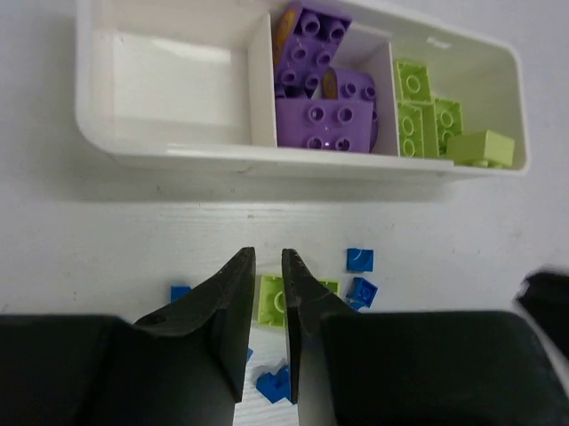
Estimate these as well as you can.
With respect to the gripper tips, the lateral displacement of the lime-green lego at x=412, y=74 is 10.0 centimeters right.
With respect to the gripper tips, the lateral displacement of the stray lime-green brick at x=489, y=148 is 14.4 centimeters right.
With respect to the gripper tips, the lateral displacement of the purple block at x=329, y=124 is 2.9 centimeters right.
